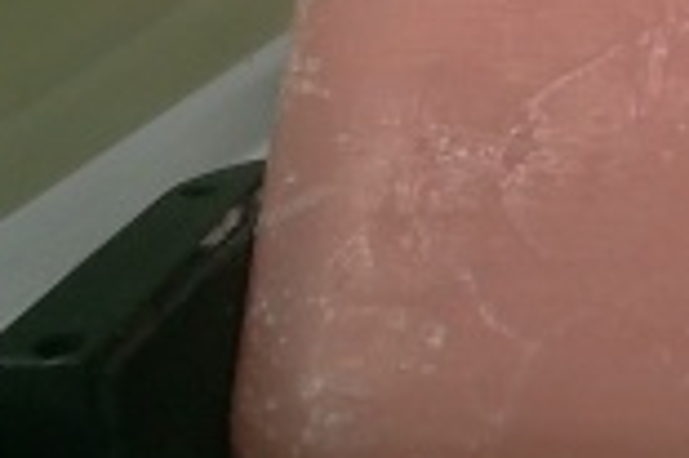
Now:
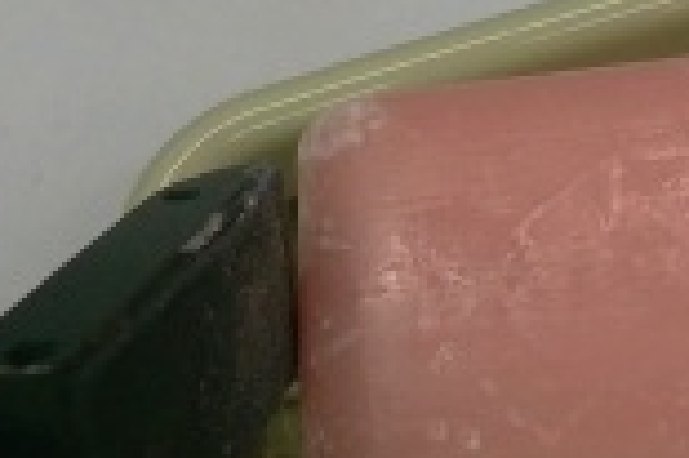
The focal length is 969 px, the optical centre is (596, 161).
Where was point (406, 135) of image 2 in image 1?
moved
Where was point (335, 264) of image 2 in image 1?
moved
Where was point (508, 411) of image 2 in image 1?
moved
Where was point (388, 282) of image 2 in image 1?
moved
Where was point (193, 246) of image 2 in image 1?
on the gripper
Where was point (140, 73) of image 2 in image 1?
out of view
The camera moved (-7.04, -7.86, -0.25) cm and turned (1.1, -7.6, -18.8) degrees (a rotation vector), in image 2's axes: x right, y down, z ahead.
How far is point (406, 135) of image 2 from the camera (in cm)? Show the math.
Same point in image 1: it moved, so can't triangulate
Depth by eye ~ 10.0 cm
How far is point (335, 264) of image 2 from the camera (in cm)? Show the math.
Same point in image 1: it moved, so can't triangulate
Depth by eye ~ 9.5 cm
